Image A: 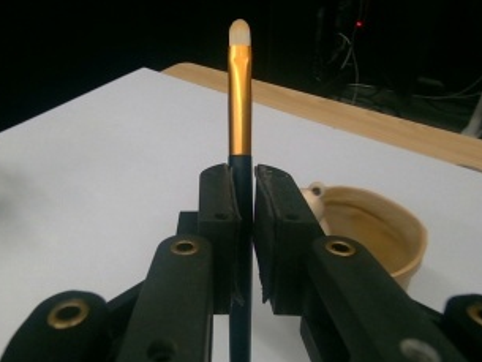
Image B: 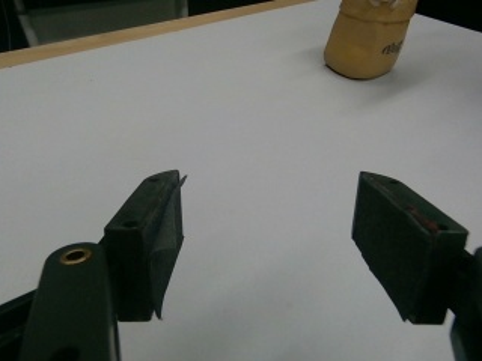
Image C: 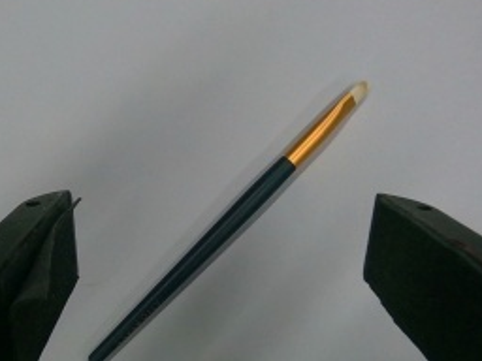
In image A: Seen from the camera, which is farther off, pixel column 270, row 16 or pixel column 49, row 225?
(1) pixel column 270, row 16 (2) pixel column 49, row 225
(1)
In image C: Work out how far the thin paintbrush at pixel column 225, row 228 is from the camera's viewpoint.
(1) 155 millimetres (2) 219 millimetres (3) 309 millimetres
(1)
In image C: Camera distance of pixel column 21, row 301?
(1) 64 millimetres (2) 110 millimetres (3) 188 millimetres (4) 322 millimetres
(1)
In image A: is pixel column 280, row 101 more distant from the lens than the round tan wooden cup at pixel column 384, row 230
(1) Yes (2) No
(1)
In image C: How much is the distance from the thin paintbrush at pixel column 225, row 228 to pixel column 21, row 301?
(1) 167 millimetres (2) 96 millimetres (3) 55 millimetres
(2)
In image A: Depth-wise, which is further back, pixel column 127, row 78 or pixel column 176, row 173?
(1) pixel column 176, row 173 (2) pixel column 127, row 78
(2)
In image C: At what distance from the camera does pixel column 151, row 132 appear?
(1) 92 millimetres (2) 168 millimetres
(2)
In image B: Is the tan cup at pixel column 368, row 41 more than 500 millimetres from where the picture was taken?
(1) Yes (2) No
(2)
